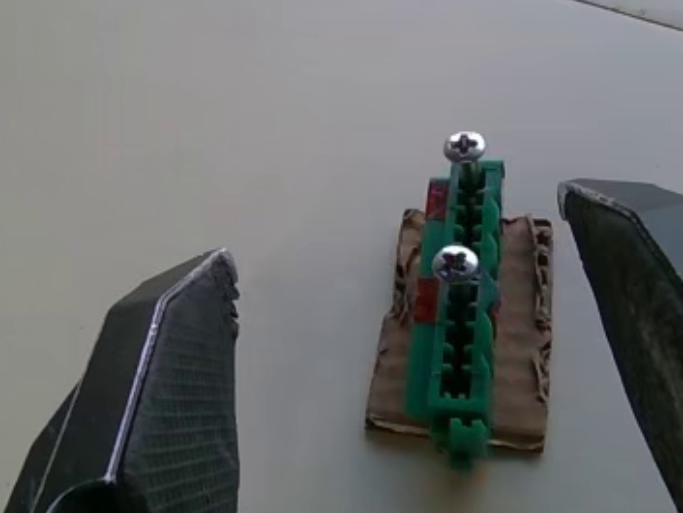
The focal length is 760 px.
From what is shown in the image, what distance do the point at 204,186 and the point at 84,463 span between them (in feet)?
0.24

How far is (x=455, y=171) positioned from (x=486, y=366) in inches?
1.39

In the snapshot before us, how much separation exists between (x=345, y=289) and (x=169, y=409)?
51 millimetres

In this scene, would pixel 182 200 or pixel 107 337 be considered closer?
pixel 107 337

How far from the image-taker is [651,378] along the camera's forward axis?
0.09 metres

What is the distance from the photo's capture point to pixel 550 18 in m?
0.15

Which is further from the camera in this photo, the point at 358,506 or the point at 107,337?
the point at 358,506

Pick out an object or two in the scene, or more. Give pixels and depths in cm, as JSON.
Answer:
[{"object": "green connector strip", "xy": [457, 322], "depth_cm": 10.2}]

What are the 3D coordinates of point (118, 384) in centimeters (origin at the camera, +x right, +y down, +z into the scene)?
(-2.0, 1.2, 7.0)

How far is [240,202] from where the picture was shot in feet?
0.42

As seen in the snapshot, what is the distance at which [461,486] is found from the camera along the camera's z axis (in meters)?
0.10

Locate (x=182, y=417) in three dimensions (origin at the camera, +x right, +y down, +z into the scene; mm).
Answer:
(-16, 16, 78)

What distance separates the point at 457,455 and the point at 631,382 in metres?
0.03

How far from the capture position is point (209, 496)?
0.276ft

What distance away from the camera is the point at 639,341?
89 mm

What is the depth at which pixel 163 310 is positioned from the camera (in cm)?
8.0

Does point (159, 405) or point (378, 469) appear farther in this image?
point (378, 469)

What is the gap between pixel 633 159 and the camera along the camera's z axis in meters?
0.13
